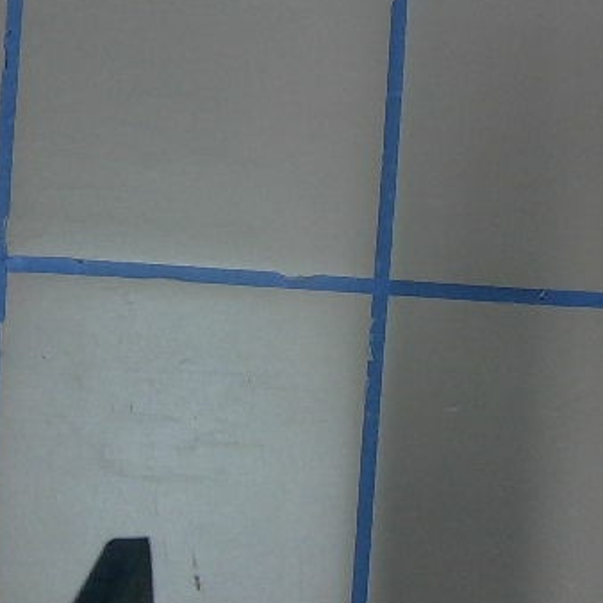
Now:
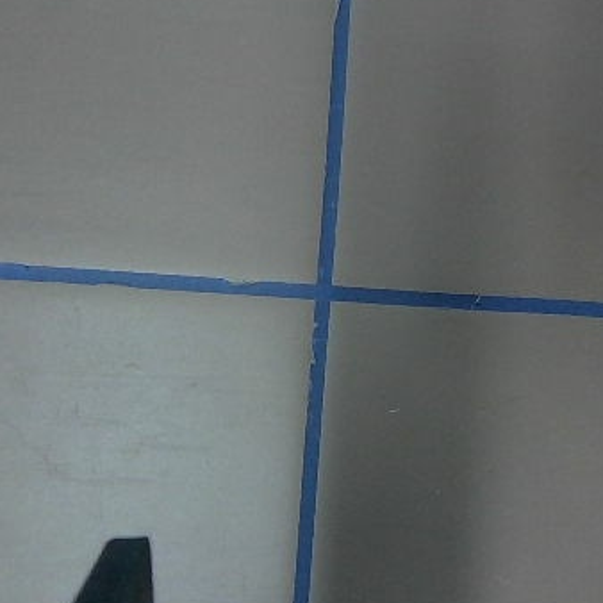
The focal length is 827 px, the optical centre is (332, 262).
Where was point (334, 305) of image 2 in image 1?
[392, 300]
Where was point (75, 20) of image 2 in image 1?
[126, 8]
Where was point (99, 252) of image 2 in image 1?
[152, 246]
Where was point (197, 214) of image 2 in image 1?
[251, 207]
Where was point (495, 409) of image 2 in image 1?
[560, 408]
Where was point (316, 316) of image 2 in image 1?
[374, 311]
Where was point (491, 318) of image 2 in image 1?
[556, 313]
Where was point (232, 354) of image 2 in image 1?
[288, 349]
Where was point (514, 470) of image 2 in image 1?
[580, 471]
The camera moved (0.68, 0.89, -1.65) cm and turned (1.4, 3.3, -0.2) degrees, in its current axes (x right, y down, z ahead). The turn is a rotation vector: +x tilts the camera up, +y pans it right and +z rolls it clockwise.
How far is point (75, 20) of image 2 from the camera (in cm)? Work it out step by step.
In image 1: (126, 8)
Lens distortion: small
Corrected for the turn = (126, 8) rotated by (-1.4, -3.3, 0.2) degrees = (77, 25)
Disparity in y = 25 − 20 = 5 px, too small to triangulate
Depth ≈ 53.1 cm
